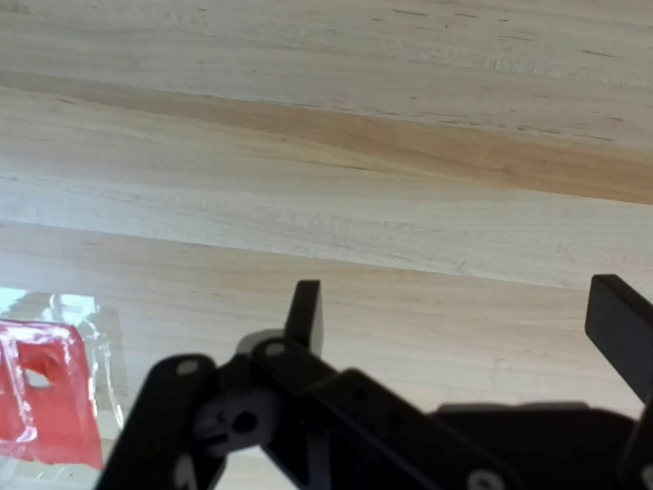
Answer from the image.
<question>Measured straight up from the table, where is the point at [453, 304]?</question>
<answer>It's 0.0 inches up.</answer>
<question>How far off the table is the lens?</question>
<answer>It's 12.0 inches up.</answer>
